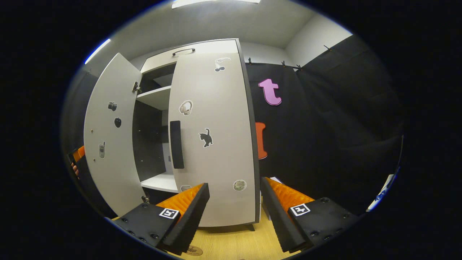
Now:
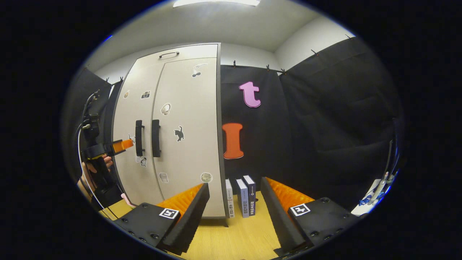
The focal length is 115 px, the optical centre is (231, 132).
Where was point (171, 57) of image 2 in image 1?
[187, 54]
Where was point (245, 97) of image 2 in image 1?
[266, 95]
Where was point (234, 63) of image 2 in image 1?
[249, 61]
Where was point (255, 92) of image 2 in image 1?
[275, 89]
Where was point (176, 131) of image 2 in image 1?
[202, 135]
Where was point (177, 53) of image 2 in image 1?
[193, 50]
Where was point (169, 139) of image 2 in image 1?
[194, 144]
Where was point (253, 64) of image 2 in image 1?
[268, 60]
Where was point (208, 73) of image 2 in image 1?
[233, 67]
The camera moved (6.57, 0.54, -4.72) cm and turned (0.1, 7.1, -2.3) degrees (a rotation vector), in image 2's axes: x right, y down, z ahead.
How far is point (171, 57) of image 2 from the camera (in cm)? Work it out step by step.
In image 1: (187, 54)
Lens distortion: too large to triangulate
Estimated depth: about 40.5 cm
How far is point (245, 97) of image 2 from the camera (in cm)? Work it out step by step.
In image 1: (266, 95)
Lens distortion: too large to triangulate
Estimated depth: about 97.9 cm
